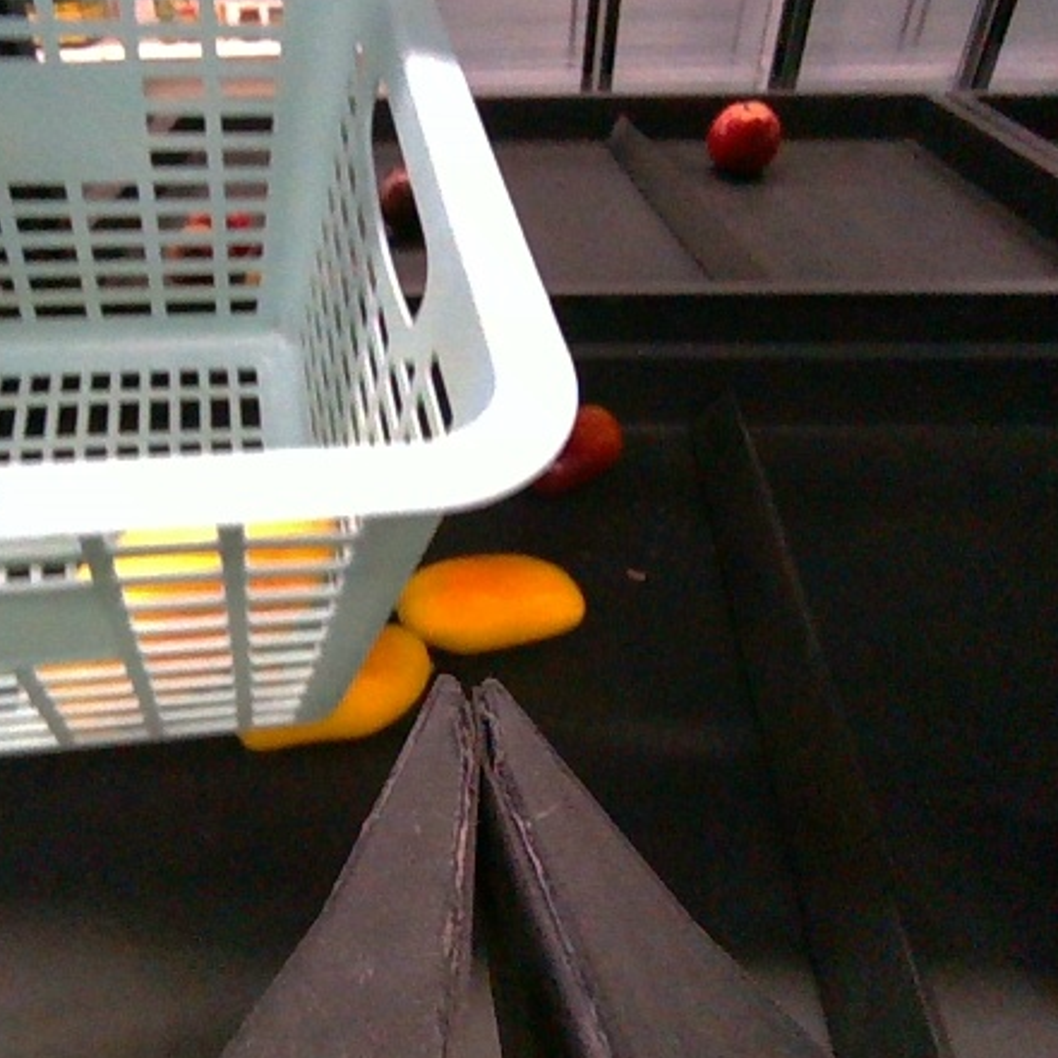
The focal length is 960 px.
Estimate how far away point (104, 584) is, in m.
0.207
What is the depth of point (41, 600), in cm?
21.3
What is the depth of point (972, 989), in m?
0.457
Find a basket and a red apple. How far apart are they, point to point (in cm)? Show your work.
Basket: at (39, 164), depth ≈ 38.7 cm
Red apple: at (742, 133), depth ≈ 125.1 cm
Gap across the image ≈ 69.9 cm
Depth gap = 125.1 − 38.7 = 86.4 cm
Total distance = √(gap across the image² + depth gap²) = √(69.9² + 86.4²) = 111.1 cm
